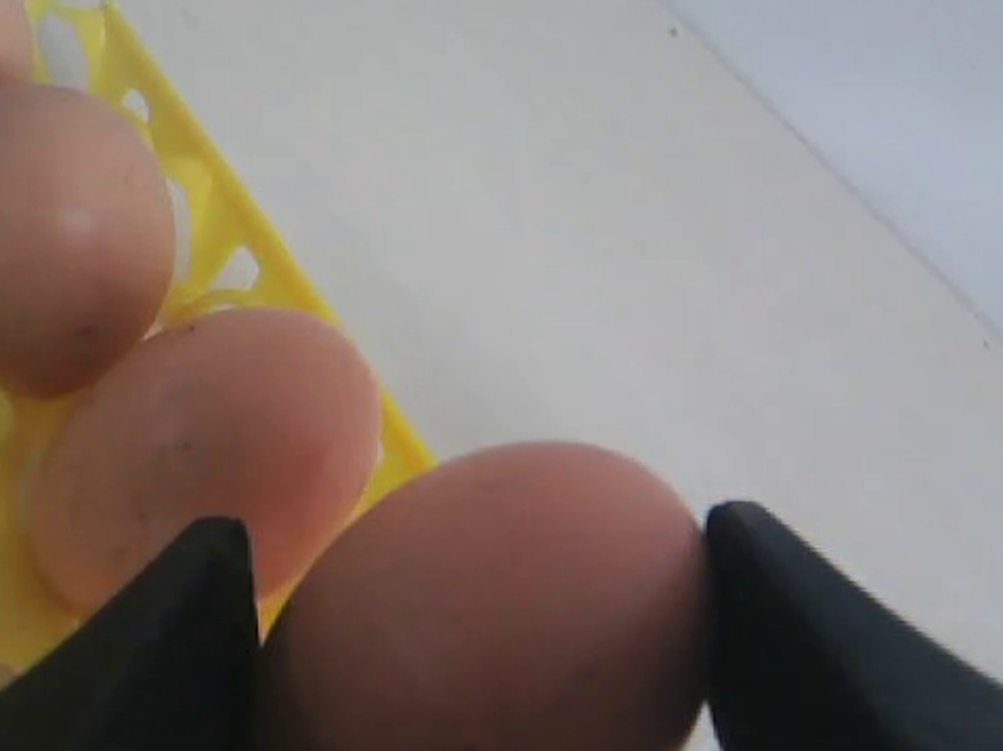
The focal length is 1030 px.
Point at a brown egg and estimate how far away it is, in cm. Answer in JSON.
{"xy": [485, 674], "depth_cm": 9.6}
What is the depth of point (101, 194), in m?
0.153
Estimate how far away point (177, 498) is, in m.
0.133
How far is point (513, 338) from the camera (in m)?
0.273
